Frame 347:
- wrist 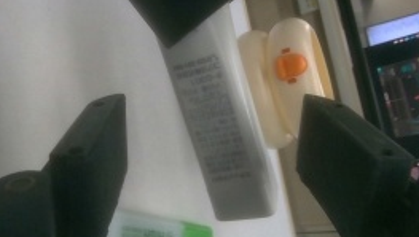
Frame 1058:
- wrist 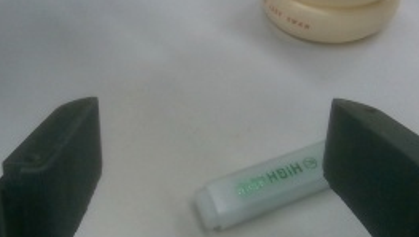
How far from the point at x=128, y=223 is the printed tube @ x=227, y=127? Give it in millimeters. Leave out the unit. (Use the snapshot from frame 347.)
93

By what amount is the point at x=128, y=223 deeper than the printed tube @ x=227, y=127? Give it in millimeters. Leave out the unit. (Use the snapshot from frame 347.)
66

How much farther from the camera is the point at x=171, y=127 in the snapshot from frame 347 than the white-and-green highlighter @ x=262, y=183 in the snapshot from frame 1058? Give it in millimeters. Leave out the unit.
65

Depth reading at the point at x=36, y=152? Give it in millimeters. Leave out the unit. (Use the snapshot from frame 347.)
143

